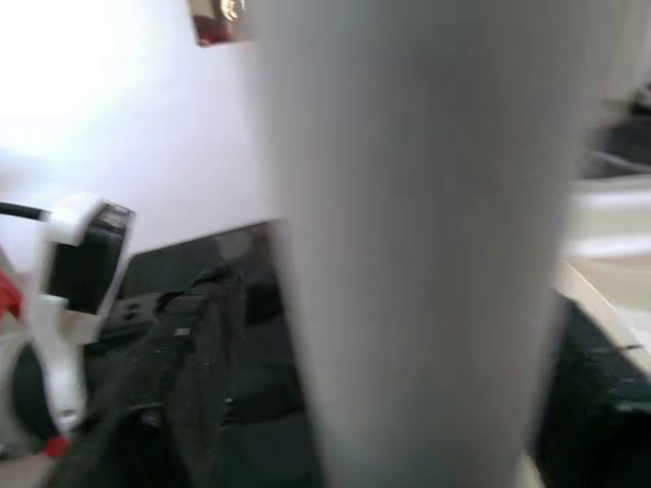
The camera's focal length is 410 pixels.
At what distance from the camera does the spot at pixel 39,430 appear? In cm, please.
Approximately 15.6cm.

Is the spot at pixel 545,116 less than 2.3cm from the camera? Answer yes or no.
No.

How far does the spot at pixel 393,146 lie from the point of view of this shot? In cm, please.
Approximately 4.2cm.

